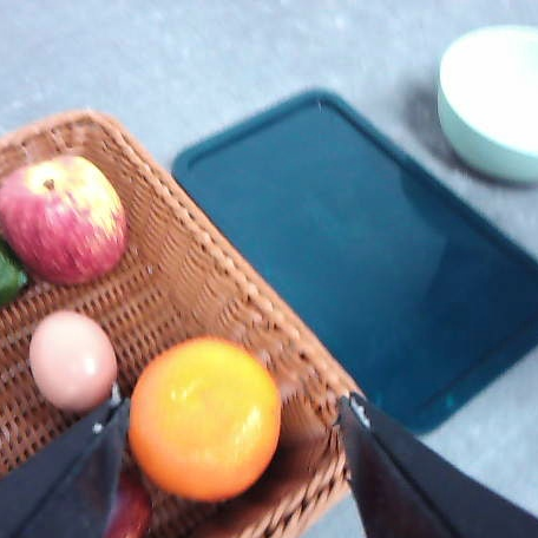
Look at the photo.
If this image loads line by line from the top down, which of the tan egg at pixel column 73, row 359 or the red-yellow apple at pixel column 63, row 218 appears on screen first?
The red-yellow apple

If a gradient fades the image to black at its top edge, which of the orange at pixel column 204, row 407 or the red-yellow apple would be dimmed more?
The red-yellow apple

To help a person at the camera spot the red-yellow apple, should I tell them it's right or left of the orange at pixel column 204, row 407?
Left

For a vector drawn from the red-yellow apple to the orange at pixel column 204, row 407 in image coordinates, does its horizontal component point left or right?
Right

